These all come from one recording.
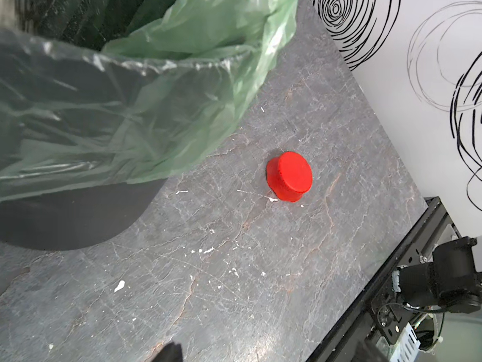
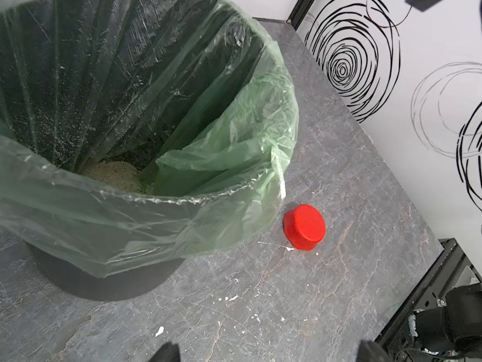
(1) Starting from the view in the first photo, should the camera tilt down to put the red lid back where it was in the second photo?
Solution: No
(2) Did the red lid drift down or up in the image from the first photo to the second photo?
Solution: Down
